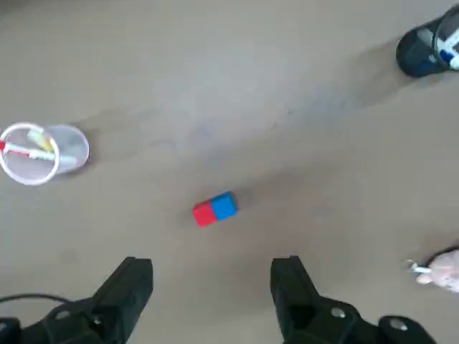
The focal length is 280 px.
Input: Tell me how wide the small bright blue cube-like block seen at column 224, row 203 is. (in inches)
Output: Around 1.6 in
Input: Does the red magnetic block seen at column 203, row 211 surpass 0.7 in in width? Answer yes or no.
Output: Yes
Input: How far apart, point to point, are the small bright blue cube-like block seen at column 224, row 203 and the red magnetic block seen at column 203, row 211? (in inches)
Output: Around 1.5 in
